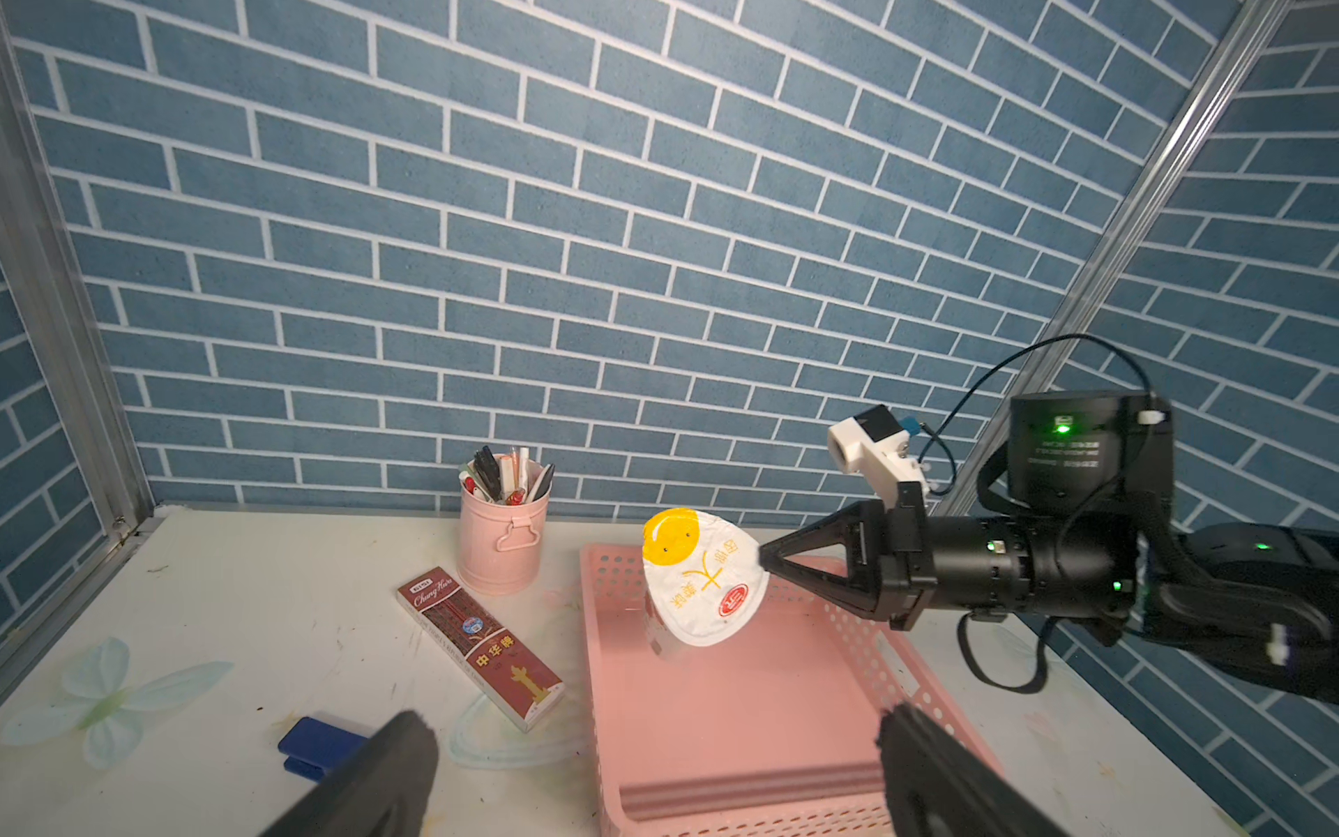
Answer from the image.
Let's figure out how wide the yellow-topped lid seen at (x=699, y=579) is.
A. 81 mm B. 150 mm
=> A. 81 mm
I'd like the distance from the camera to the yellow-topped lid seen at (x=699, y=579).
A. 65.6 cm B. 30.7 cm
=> B. 30.7 cm
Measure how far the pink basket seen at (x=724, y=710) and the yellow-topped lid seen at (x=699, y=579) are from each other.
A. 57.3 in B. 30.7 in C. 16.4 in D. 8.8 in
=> D. 8.8 in
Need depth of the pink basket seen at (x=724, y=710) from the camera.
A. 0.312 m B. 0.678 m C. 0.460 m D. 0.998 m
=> C. 0.460 m
